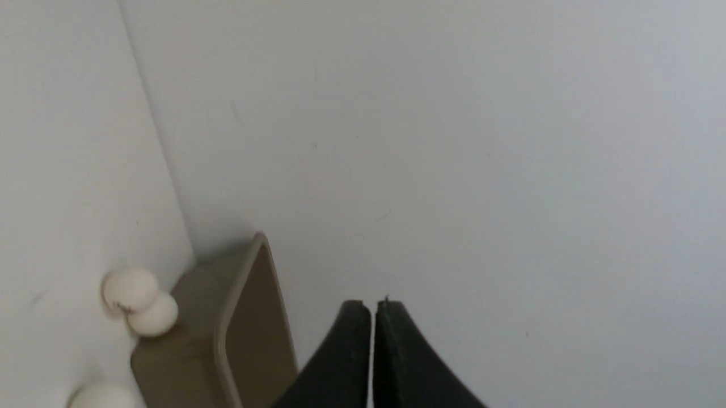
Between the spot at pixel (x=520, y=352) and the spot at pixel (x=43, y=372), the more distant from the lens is the spot at pixel (x=520, y=352).
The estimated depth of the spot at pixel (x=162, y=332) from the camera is 43.5 centimetres.
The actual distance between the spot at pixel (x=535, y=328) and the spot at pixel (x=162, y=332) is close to 45.8 centimetres.
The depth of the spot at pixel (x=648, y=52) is 51.7 centimetres.
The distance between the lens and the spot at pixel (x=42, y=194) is 34.7 centimetres.
